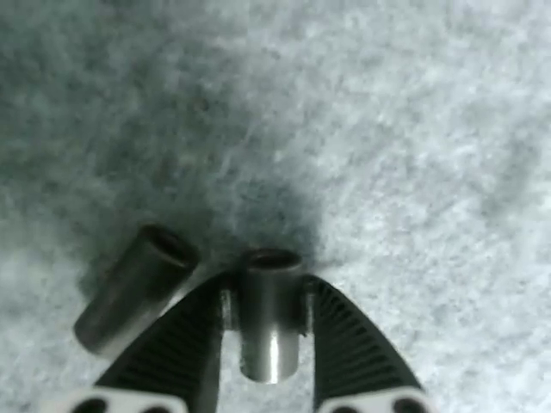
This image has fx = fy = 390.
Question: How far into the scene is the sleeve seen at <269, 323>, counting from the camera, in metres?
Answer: 0.10 meters

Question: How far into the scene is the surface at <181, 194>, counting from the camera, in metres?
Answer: 0.11 meters

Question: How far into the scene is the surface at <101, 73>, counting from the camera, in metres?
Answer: 0.10 meters

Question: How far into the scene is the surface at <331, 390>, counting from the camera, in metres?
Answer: 0.08 meters

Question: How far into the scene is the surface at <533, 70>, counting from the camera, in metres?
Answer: 0.11 meters

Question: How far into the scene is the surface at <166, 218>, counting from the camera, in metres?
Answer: 0.11 meters

